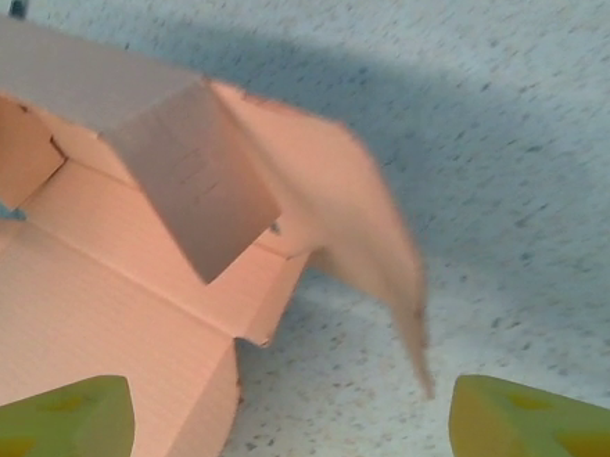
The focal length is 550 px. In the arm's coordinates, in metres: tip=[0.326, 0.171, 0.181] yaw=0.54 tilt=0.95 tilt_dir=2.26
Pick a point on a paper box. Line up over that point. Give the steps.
Paper box: at (179, 195)
Where the gripper would land: (365, 450)
Error right in the image ≈ -0.033 m
Error up in the image ≈ 0.055 m
Image right, in the arm's axes = (cos(yaw), sin(yaw)) = (cos(0.54), sin(0.54)) = (0.858, 0.514)
Image up, in the arm's axes = (-sin(yaw), cos(yaw)) = (-0.514, 0.858)
Move = error right × image right + error up × image up = -0.033 × (0.858, 0.514) + 0.055 × (-0.514, 0.858) = (-0.057, 0.030) m
Target = tip + move = (0.326, 0.171) + (-0.057, 0.030) = (0.269, 0.201) m
Distance to move = √((-0.057)² + 0.030²) = 0.064 m
Lined up already (within 0.02 m)? 0.064 ≥ 0.02, so no
